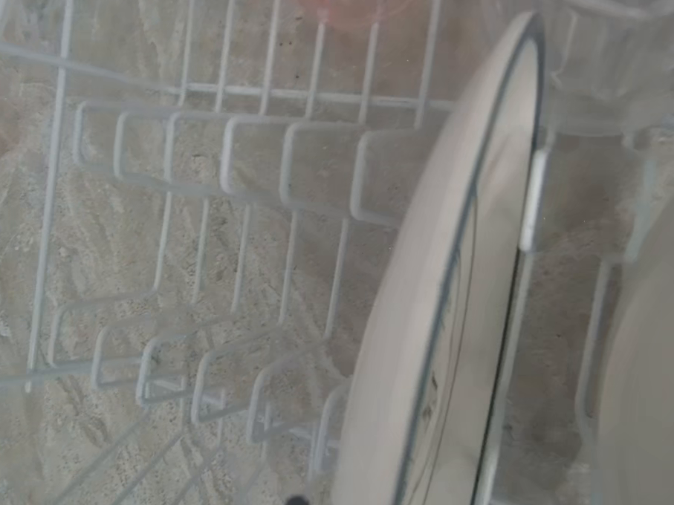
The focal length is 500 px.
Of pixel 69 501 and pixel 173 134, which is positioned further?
pixel 69 501

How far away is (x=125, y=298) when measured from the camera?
29.9 centimetres

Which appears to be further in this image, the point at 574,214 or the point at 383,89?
the point at 383,89

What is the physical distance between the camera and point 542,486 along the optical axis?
0.220m

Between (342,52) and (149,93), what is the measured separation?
0.124 meters

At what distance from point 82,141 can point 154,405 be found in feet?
0.534

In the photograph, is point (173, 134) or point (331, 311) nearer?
point (331, 311)

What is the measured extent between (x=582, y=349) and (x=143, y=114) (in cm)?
25.7

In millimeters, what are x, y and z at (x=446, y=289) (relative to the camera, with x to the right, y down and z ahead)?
(17, 5, 77)

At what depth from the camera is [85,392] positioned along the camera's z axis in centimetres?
32.0

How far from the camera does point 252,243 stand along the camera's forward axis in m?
0.269

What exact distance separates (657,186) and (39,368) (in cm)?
36.3

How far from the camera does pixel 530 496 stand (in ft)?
0.729

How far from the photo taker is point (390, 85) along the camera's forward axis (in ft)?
0.777

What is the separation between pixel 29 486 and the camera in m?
0.343

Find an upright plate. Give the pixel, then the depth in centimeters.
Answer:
[441,258], 7.7 centimeters

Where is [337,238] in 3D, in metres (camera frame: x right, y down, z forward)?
(-0.001, -0.007, 0.250)

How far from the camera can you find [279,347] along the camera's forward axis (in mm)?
265
